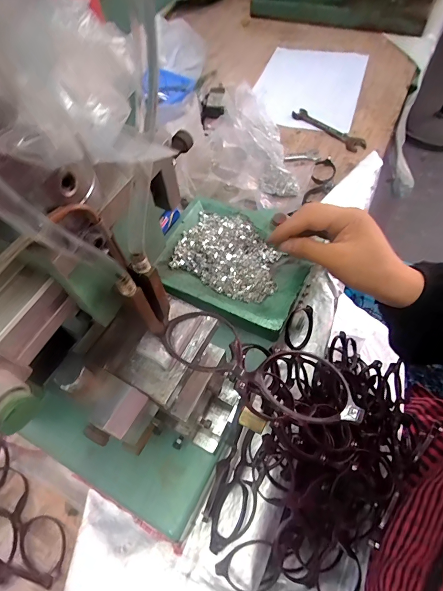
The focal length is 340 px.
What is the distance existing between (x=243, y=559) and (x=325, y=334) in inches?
10.54

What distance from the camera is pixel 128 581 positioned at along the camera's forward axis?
1.073 ft

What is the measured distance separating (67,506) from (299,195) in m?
0.632

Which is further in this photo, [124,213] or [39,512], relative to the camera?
[39,512]

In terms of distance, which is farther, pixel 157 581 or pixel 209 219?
pixel 209 219

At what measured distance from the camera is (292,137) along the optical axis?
98.2 centimetres

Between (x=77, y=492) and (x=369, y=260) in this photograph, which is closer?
(x=369, y=260)

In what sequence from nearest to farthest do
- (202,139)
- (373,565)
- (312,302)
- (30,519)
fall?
(373,565) < (30,519) < (312,302) < (202,139)

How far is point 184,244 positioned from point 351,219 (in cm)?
22.5

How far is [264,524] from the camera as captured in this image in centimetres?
34.8

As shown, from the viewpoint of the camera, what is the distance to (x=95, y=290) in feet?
0.567

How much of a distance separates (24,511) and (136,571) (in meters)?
0.146

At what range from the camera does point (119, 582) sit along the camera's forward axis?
0.326m

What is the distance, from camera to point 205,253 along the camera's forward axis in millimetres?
462

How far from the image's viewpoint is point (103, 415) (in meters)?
0.218

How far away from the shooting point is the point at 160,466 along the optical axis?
13.32 inches

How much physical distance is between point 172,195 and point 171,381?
0.126m

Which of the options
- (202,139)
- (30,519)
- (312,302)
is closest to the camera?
(30,519)

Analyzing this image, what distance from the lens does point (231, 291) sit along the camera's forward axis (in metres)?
0.419

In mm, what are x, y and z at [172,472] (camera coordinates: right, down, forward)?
(-49, 175, 335)

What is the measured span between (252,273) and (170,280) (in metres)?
0.106

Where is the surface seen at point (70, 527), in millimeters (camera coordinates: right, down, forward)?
(-165, 253, 369)

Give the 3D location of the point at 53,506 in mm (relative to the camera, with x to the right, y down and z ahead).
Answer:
(-188, 236, 379)
